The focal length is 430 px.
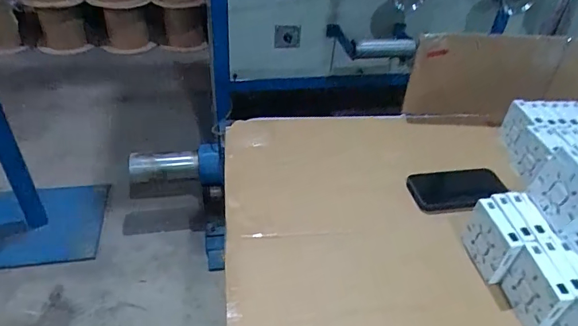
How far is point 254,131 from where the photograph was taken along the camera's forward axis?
0.883 m

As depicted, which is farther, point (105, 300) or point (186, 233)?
point (186, 233)

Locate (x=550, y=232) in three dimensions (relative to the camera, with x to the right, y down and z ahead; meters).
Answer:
(0.352, 0.093, 0.580)

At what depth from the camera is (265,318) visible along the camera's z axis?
0.557 m

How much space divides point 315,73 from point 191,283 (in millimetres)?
917

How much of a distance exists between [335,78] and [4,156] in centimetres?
120.3

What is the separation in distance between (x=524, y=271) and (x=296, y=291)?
0.991ft

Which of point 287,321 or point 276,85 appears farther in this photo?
point 276,85

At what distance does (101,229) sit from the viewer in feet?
5.365

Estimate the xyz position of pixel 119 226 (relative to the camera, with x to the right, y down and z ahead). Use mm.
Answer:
(-646, 242, 1645)

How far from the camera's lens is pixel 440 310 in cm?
59.5

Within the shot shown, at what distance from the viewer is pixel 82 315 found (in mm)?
1343

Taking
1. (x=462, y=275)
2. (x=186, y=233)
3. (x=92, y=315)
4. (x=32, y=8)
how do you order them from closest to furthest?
(x=462, y=275), (x=92, y=315), (x=186, y=233), (x=32, y=8)

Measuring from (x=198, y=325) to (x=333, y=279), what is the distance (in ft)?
2.661

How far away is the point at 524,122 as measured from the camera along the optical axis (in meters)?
0.823

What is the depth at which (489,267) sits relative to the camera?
615mm

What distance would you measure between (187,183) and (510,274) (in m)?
1.191

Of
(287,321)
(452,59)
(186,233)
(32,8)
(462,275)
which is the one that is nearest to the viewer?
(287,321)

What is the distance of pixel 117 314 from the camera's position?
1350 mm

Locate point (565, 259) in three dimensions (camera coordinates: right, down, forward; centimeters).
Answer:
(35.2, 12.2, 54.9)

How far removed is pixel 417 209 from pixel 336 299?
9.01 inches

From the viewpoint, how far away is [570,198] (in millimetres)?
560

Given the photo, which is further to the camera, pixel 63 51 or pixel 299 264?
pixel 63 51
